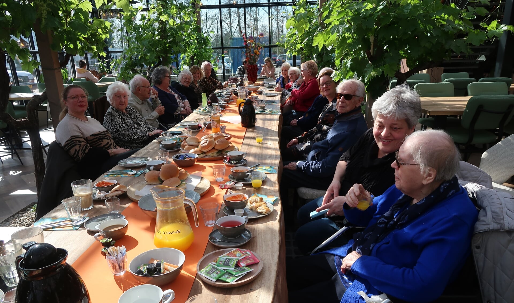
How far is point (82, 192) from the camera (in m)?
1.640
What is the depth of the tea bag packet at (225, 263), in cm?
117.0
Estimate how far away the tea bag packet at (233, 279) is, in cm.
109.8
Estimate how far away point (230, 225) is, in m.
1.361
